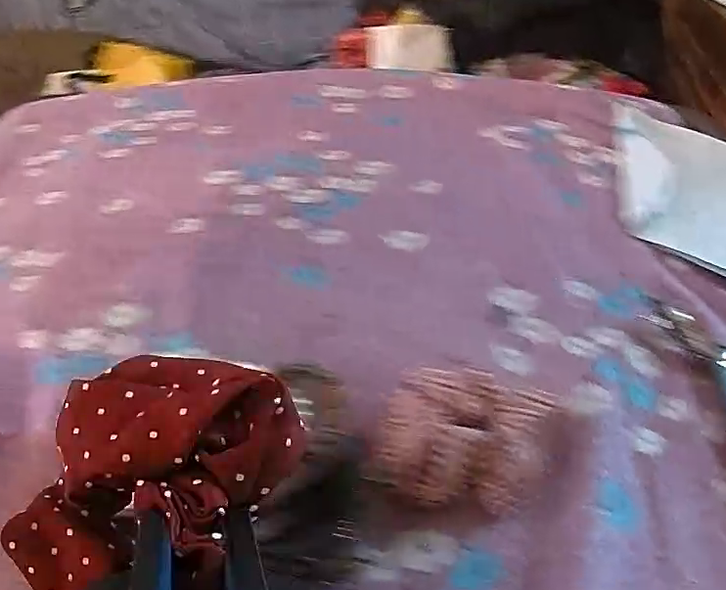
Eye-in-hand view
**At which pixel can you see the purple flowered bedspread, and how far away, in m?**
column 295, row 204, 0.469 m

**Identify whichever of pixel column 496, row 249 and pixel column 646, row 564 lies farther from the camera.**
Probably pixel column 496, row 249.

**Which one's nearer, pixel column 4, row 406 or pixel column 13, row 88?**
Pixel column 4, row 406 is closer.

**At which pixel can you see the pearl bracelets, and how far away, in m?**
I don't see any pearl bracelets in this image.

